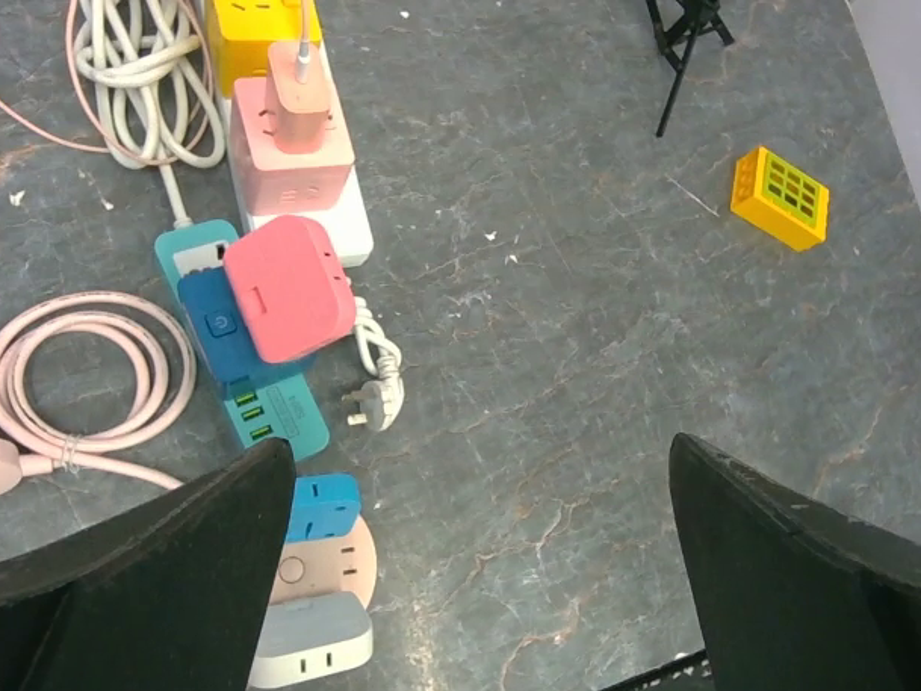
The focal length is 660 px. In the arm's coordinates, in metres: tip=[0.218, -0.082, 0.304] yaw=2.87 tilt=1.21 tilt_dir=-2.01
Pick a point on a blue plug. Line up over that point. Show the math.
Blue plug: pixel (322, 507)
Where the gripper would land: (314, 514)
Gap right in the image ≈ 0.003 m
Gap up in the image ≈ 0.003 m
Image right, in the arm's axes = (cos(yaw), sin(yaw)) = (cos(2.87), sin(2.87)) = (-0.963, 0.268)
Image up, in the arm's axes = (-sin(yaw), cos(yaw)) = (-0.268, -0.963)
Move = gap right * image right + gap up * image up = 0.003 * (-0.963, 0.268) + 0.003 * (-0.268, -0.963) = (-0.004, -0.002) m
Target = tip + move = (0.218, -0.082) + (-0.004, -0.002) = (0.214, -0.084) m
Distance to move = sqrt((-0.004)^2 + (-0.002)^2) = 0.004 m
Lined up before moving (within 0.02 m)? 0.004 < 0.02, so yes
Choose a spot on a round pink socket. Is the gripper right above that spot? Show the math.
Round pink socket: pixel (325, 569)
Where the gripper would land: (314, 514)
Gap right in the image ≈ 0.016 m
Gap up in the image ≈ -0.028 m
Image right, in the arm's axes = (cos(yaw), sin(yaw)) = (cos(2.87), sin(2.87)) = (-0.963, 0.268)
Image up, in the arm's axes = (-sin(yaw), cos(yaw)) = (-0.268, -0.963)
Move = gap right * image right + gap up * image up = 0.016 * (-0.963, 0.268) + (-0.028) * (-0.268, -0.963) = (-0.008, 0.031) m
Target = tip + move = (0.218, -0.082) + (-0.008, 0.031) = (0.210, -0.051) m
Distance to move = sqrt((-0.008)^2 + 0.031^2) = 0.032 m
Lined up (within 0.02 m)? 0.032 >= 0.02, so no
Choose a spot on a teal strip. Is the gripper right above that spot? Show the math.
Teal strip: pixel (274, 416)
Where the gripper would land: (314, 514)
Gap right in the image ≈ -0.020 m
Gap up in the image ≈ 0.060 m
Image right, in the arm's axes = (cos(yaw), sin(yaw)) = (cos(2.87), sin(2.87)) = (-0.963, 0.268)
Image up, in the arm's axes = (-sin(yaw), cos(yaw)) = (-0.268, -0.963)
Move = gap right * image right + gap up * image up = -0.020 * (-0.963, 0.268) + 0.060 * (-0.268, -0.963) = (0.003, -0.063) m
Target = tip + move = (0.218, -0.082) + (0.003, -0.063) = (0.221, -0.145) m
Distance to move = sqrt(0.003^2 + (-0.063)^2) = 0.063 m
Lined up (within 0.02 m)? 0.063 >= 0.02, so no
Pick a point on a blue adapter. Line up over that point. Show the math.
Blue adapter: pixel (215, 319)
Where the gripper would land: (314, 514)
Gap right in the image ≈ -0.058 m
Gap up in the image ≈ 0.094 m
Image right, in the arm's axes = (cos(yaw), sin(yaw)) = (cos(2.87), sin(2.87)) = (-0.963, 0.268)
Image up, in the arm's axes = (-sin(yaw), cos(yaw)) = (-0.268, -0.963)
Move = gap right * image right + gap up * image up = -0.058 * (-0.963, 0.268) + 0.094 * (-0.268, -0.963) = (0.031, -0.106) m
Target = tip + move = (0.218, -0.082) + (0.031, -0.106) = (0.249, -0.188) m
Distance to move = sqrt(0.031^2 + (-0.106)^2) = 0.110 m
Lined up before moving (within 0.02 m)? 0.110 >= 0.02, so no
